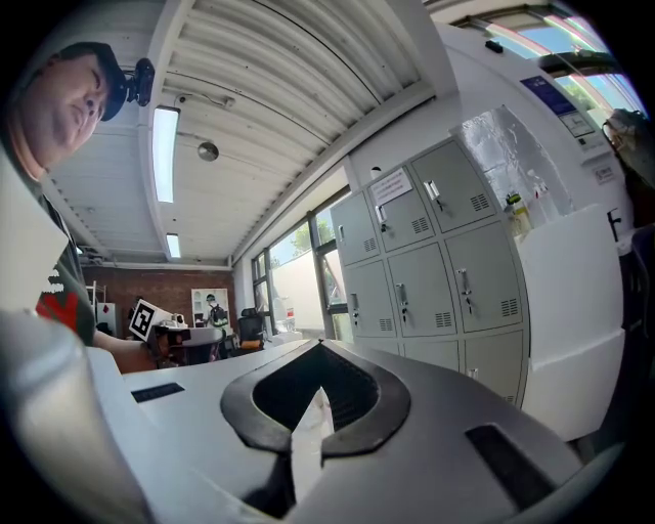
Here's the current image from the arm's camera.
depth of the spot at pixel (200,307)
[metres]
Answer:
3.41 m
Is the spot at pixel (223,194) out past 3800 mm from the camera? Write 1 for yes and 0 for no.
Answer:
0
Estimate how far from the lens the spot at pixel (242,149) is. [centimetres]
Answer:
136 cm
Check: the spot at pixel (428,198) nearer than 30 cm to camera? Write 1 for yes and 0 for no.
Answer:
0
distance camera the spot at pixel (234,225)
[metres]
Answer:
2.79 m
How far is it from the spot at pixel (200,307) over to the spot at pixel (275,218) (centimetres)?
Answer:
330 cm
